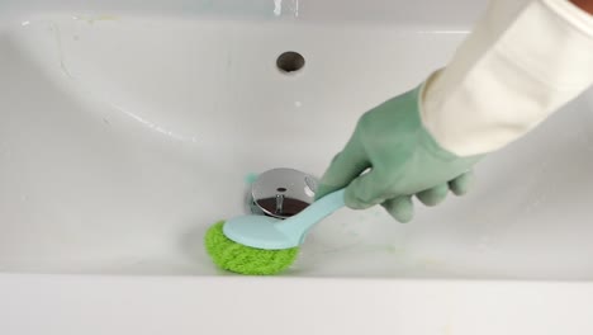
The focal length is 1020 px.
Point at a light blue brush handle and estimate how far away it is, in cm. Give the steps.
Position in the image: (312, 215)
Edge pixels: (283, 232), (344, 192)
Size in the image = √((344 - 283)² + (232 - 192)²) = 73 px
True size ≈ 6.8 cm
Distance = focal length · true size / size in the image = 1020 · 6.8 / 73 = 95.0 cm
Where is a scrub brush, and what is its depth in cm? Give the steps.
Position in the image: (265, 239)
Edge pixels: (212, 258), (344, 204)
Size in the image = √((344 - 212)² + (258 - 204)²) = 143 px
True size ≈ 13.3 cm
Distance = focal length · true size / size in the image = 1020 · 13.3 / 143 = 94.9 cm
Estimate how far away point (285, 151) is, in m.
1.131
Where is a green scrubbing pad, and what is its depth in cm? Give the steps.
Position in the image: (245, 254)
Edge pixels: (204, 243), (289, 265)
Size in the image = √((289 - 204)² + (265 - 243)²) = 88 px
True size ≈ 8.1 cm
Distance = focal length · true size / size in the image = 1020 · 8.1 / 88 = 93.9 cm
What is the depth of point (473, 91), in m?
0.717
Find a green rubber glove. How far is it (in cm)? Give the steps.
Position in the image: (395, 161)
Edge pixels: (330, 165), (479, 159)
Size in the image = √((479 - 330)² + (165 - 159)²) = 149 px
True size ≈ 11.7 cm
Distance = focal length · true size / size in the image = 1020 · 11.7 / 149 = 80.1 cm
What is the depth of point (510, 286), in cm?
80.2
